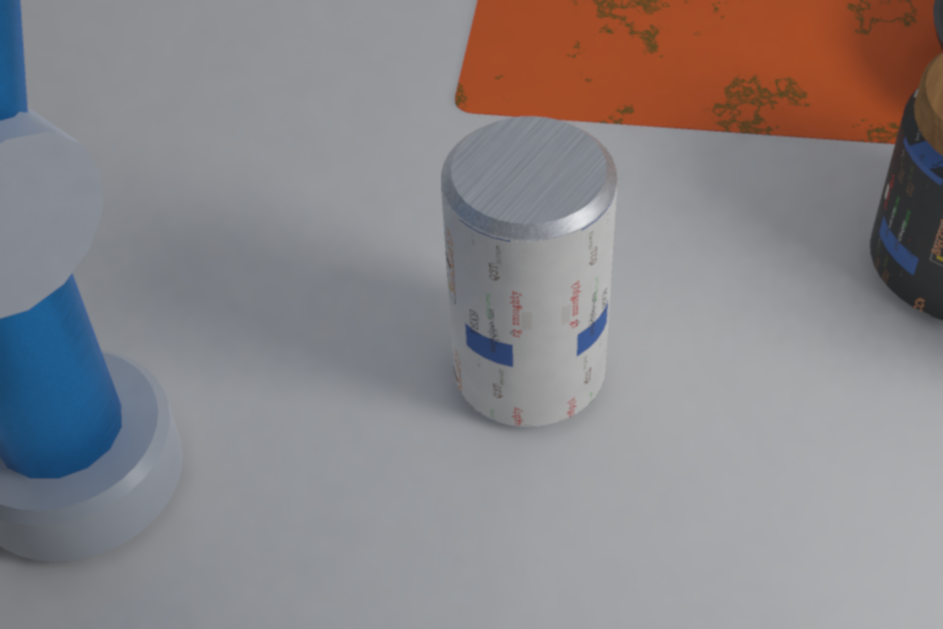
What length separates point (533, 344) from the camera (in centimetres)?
54.5

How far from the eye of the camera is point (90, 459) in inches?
21.34

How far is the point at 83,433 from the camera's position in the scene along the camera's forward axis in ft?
1.741

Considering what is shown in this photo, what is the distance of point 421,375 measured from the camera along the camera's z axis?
61.2 centimetres

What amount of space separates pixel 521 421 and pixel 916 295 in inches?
7.31

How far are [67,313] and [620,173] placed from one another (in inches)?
11.85

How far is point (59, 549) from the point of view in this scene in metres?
0.546

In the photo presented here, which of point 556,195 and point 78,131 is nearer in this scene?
point 556,195

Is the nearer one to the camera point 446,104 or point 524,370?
point 524,370

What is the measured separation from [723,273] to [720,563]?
15.4 cm

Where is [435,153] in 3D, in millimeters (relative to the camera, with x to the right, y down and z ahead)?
(-18, -81, 705)

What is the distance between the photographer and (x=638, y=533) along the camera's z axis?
55.6cm

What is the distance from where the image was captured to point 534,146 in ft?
1.727

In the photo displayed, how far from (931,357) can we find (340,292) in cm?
26.6

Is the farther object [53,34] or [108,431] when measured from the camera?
[53,34]

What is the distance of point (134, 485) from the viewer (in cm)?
54.1

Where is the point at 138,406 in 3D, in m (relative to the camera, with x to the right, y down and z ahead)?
(-0.134, 0.037, 0.562)
